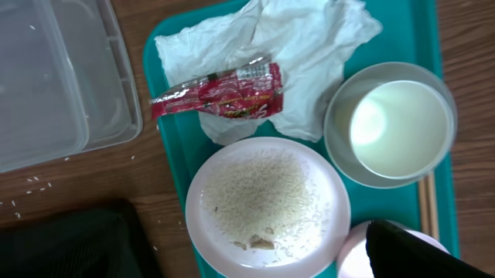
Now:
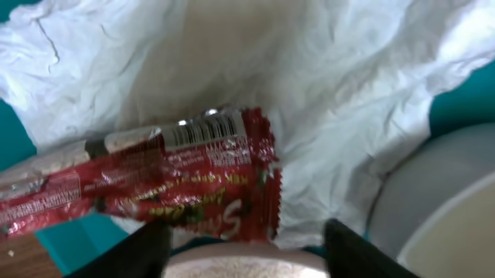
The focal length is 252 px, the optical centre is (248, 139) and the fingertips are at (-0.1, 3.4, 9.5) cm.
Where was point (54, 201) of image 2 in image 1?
[188, 101]
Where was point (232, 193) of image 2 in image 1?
[262, 103]
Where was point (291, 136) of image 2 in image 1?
[288, 78]
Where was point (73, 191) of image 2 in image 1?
[196, 97]
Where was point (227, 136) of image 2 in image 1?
[262, 74]
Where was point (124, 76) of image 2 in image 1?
[220, 54]
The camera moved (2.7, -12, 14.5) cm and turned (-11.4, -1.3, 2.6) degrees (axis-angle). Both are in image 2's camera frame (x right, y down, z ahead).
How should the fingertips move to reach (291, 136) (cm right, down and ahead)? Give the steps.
In image 1: (288, 78)
Lens distortion: small
With the camera's turn undone = (288, 78) rotated by (11.4, 1.3, -2.6) degrees = (293, 19)
Parallax in y = 19 - 136 = -117 px
Pixels from centre = 19 - 139 = -120 px
Depth = (focal length · move down - pixels from centre · move ahead) / parallax = (252 · (-12) - (-120) · 14.5) / (-117) = (-3024 - (-1740)) / (-117) = -1284 / (-117) = 11.0 cm
Right of the camera = (x - centre x) · depth / focal length = (291 - 248) · 11.0 / 252 = 1.9 cm
Down from the camera = (y - centre y) · depth / focal length = (136 - 139) · 11.0 / 252 = -0.1 cm
From the fingertips = (right, down, depth) - fingertips = (1.9, -0.1, 11.0) - (-0.1, 3.4, 9.5) = (2.0, -3.5, 1.5) cm
Would closing now pinch that exact spot? no
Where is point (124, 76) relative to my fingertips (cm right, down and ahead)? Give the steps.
In image 1: (220, 54)
Lens distortion: small
With the camera's turn undone = (220, 54) rotated by (11.4, 1.3, -2.6) degrees = (218, -5)
Parallax in x = 218 - 124 = 94 px
Pixels from centre = 218 - 248 = -30 px
Depth = (focal length · move right - pixels from centre · move ahead) / parallax = (252 · 2.7 - (-30) · 14.5) / 94 = (680.4 - (-435)) / 94 = 1115.4 / 94 = 11.9 cm
Right of the camera = (x - centre x) · depth / focal length = (124 - 248) · 11.9 / 252 = -5.9 cm
Down from the camera = (y - centre y) · depth / focal length = (76 - 139) · 11.9 / 252 = -3.0 cm
From the fingertips = (right, down, depth) - fingertips = (-5.9, -3.0, 11.9) - (-0.1, 3.4, 9.5) = (-5.8, -6.4, 2.4) cm
Would closing now pinch that exact spot? no
